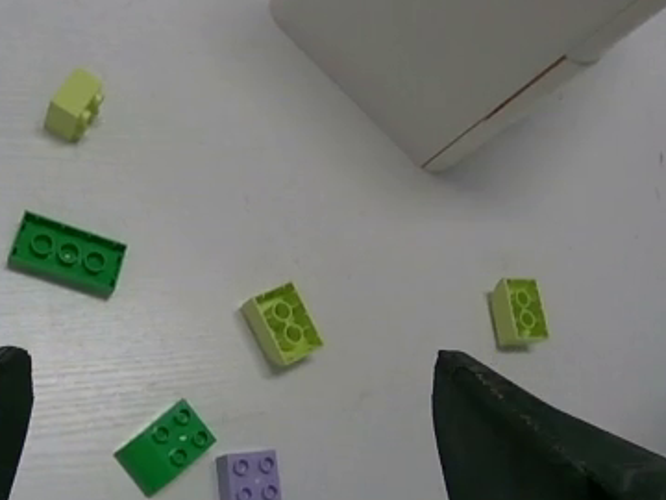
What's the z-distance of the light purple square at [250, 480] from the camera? 16.2 inches.
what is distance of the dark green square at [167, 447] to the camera 15.6 inches.
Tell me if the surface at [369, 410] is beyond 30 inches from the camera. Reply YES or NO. NO.
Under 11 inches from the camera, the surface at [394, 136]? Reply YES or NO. NO.
